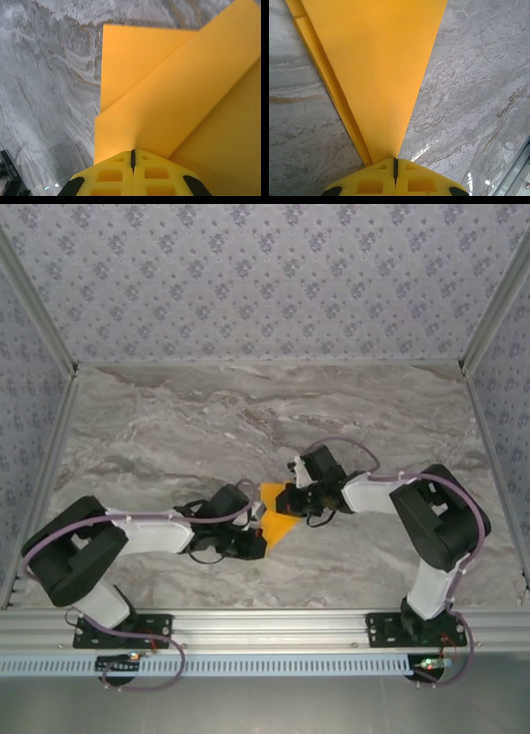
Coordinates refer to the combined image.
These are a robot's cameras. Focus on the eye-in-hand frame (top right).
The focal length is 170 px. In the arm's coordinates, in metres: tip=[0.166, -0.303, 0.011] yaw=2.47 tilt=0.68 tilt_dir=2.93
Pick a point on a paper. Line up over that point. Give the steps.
Paper: at (377, 65)
Spot straight below the gripper: (392, 167)
Gap right in the image: about -0.010 m
Gap up in the image: about 0.055 m
Image right, in the arm's axes = (cos(yaw), sin(yaw)) = (cos(2.47), sin(2.47)) = (-0.783, 0.622)
Image up, in the arm's axes = (-sin(yaw), cos(yaw)) = (-0.622, -0.783)
Move = gap right * image right + gap up * image up = -0.010 * (-0.783, 0.622) + 0.055 * (-0.622, -0.783) = (-0.026, -0.049) m
Goal = tip + move = (0.166, -0.303) + (-0.026, -0.049) = (0.140, -0.352) m
Length of the move = sqrt((-0.026)^2 + (-0.049)^2) = 0.055 m
Lined up before the move (within 0.02 m)? 0.055 >= 0.02, so no
